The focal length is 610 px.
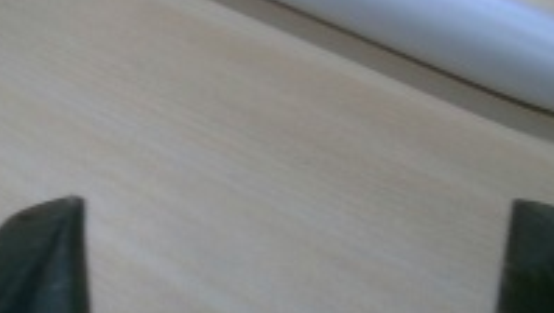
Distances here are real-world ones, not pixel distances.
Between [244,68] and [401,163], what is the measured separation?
2.28 inches

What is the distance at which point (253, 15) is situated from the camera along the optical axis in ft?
0.68

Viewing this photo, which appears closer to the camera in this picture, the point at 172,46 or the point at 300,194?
the point at 300,194

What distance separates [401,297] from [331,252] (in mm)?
20

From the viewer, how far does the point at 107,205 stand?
0.17 metres

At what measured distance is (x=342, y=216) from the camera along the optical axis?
6.40 inches

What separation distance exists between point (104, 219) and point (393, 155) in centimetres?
8.2

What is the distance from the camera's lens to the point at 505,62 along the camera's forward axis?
0.17 m

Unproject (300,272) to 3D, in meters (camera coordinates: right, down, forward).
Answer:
(0.006, 0.030, 0.153)

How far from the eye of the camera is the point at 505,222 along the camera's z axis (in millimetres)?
161

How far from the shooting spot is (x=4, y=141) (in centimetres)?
17.8

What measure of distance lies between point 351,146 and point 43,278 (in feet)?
0.37

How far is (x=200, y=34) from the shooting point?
0.20 meters

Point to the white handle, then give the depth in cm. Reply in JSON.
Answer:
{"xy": [429, 12], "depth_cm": 18.1}

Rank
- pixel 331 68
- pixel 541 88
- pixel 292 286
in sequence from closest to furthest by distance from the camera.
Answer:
pixel 292 286 → pixel 541 88 → pixel 331 68

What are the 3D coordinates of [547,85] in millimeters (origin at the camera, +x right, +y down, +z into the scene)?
(73, -19, 172)

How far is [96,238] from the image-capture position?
0.521ft
